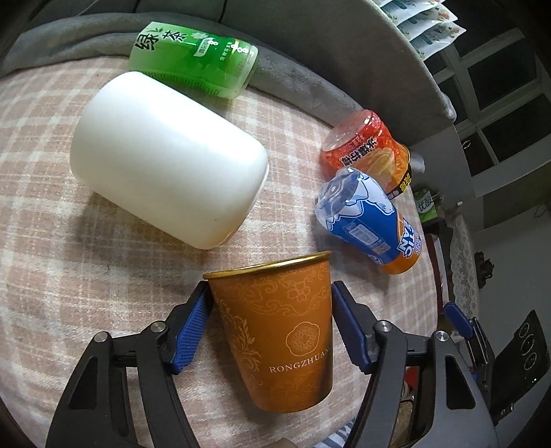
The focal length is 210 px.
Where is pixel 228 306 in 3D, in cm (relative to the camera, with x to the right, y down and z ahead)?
(-1.9, 3.5, 9.1)

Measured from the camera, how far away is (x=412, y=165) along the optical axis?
0.365 metres

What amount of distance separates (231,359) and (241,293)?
0.068m

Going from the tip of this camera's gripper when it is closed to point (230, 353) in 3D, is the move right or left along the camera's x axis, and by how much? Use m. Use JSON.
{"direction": "left", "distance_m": 0.027}

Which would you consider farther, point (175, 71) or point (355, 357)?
point (175, 71)

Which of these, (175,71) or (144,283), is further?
(175,71)

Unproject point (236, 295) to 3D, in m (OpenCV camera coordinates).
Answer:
(-0.015, 0.028, 0.087)

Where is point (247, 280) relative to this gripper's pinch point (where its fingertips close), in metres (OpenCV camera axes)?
(-0.010, -0.014, -0.046)

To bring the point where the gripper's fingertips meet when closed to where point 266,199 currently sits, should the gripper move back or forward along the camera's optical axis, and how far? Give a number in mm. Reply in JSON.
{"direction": "forward", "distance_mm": 47}

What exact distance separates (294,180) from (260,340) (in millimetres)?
157

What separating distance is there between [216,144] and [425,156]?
22.93 inches

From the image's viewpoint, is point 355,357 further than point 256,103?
No

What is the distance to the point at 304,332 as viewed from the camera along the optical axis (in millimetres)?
86

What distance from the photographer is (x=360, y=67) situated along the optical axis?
0.226 meters

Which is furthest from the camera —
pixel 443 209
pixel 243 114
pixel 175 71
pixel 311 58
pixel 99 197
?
pixel 443 209

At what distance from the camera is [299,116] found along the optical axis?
249mm

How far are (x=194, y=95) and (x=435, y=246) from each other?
0.895m

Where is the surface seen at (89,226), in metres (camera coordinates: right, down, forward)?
(-0.114, -0.002, 0.096)

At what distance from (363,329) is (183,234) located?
93mm

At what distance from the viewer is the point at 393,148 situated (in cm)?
19.8

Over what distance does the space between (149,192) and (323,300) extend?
93 millimetres

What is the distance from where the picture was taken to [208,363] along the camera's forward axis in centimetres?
11.0

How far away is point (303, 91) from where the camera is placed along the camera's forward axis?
0.229 m

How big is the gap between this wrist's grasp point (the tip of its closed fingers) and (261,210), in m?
0.065

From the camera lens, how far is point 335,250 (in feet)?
0.672

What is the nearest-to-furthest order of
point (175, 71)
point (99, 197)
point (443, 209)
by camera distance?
1. point (99, 197)
2. point (175, 71)
3. point (443, 209)

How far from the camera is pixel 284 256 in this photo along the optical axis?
17.0cm
